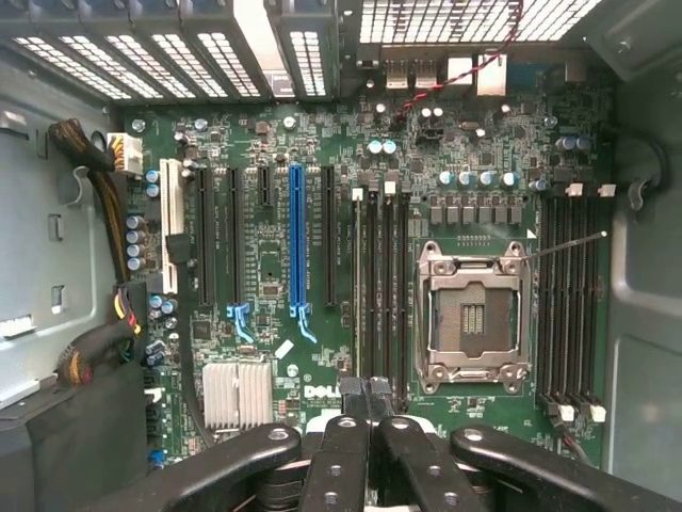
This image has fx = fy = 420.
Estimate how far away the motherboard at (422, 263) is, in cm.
28.1
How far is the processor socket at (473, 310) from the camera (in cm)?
28.3
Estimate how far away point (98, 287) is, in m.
0.26
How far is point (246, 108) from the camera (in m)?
0.28
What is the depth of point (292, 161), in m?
0.28
